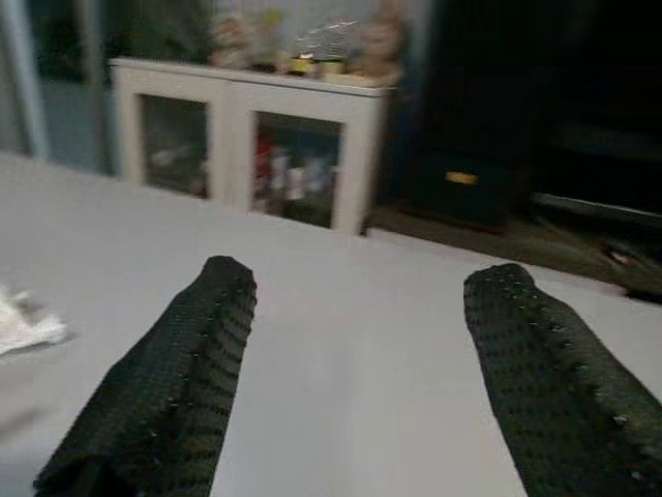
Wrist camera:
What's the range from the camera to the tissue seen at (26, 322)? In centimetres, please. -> 32.2
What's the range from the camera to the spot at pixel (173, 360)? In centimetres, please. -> 6.3
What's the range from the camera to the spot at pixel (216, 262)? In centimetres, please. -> 9.7
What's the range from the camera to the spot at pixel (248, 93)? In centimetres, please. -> 102.2
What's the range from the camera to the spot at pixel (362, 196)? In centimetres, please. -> 102.4
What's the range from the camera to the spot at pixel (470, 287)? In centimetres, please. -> 10.1
